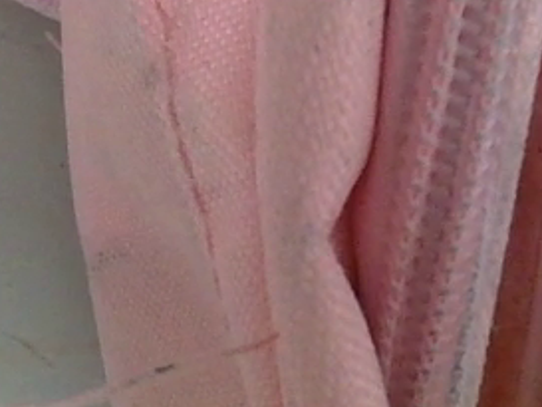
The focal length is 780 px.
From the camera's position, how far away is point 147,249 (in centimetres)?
12.4

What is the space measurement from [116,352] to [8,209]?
0.028m

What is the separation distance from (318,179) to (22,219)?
7.6 cm

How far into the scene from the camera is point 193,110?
111 millimetres

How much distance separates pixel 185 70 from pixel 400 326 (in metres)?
0.057

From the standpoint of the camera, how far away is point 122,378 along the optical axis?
0.133 metres

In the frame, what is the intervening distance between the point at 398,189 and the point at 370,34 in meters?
0.013

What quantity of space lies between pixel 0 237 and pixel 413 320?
8.2 cm

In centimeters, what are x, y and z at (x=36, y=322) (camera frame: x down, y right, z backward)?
(1.9, -3.7, -13.2)

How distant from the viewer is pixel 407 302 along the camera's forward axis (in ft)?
0.221

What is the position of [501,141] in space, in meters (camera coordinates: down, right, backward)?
(-0.005, 0.019, -0.064)

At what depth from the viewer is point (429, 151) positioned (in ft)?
0.213

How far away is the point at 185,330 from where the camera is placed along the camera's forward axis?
4.95 inches

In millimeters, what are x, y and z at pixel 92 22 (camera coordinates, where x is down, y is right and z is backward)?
(-25, -25, -117)

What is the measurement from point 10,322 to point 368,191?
8.1 cm

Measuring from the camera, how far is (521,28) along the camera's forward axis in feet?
0.207

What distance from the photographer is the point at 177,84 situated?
0.365ft

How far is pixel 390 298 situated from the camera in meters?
0.068
